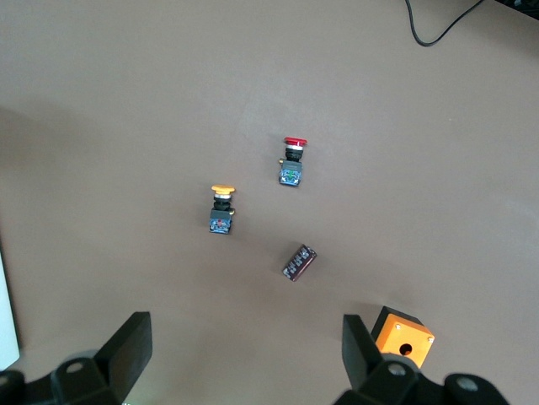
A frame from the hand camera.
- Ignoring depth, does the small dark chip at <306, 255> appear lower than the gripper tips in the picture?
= no
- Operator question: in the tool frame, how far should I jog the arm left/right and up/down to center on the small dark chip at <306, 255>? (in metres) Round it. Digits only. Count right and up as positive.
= [0.07, -0.07]
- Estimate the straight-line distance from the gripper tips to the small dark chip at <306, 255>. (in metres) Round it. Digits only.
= 0.40
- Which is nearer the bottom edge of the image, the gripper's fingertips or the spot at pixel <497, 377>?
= the spot at pixel <497, 377>
